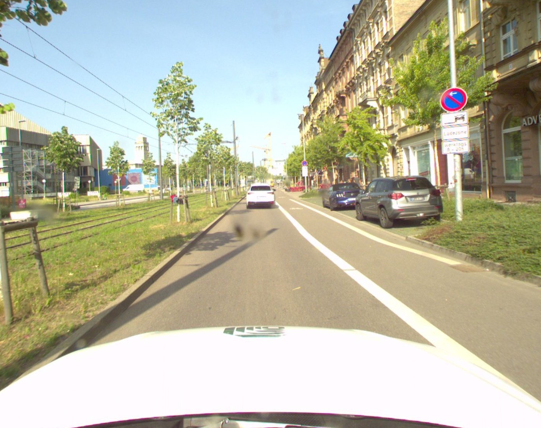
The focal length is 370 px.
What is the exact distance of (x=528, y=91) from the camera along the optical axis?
15802mm

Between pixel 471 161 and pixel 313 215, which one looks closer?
pixel 313 215

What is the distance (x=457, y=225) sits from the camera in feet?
28.3

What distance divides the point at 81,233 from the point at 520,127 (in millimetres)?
18793

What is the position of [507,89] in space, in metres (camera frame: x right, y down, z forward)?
(9.76, -5.12, 15.80)

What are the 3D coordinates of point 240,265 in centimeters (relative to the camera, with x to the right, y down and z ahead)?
(-60, 93, 707)

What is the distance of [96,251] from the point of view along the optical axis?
29.7 feet

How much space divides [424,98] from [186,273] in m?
12.0

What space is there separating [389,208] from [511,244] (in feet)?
15.9

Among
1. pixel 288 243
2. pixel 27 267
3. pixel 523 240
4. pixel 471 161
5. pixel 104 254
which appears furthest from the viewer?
pixel 471 161

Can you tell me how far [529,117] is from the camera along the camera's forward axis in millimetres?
15754

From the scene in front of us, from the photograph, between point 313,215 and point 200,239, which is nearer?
point 200,239

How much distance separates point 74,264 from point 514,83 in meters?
17.4

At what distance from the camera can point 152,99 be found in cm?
1392

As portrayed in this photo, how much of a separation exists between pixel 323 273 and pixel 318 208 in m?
13.7

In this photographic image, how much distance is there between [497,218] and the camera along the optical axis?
8.17 m

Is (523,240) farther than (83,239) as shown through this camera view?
No

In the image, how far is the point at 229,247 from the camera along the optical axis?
357 inches

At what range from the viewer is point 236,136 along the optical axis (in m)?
48.4

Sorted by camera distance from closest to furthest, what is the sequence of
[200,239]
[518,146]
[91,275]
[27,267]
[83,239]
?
[91,275], [27,267], [200,239], [83,239], [518,146]

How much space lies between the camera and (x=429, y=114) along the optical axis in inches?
543

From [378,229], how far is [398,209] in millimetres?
890

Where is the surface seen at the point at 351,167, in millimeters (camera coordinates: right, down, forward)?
(10004, -5802, 47190)
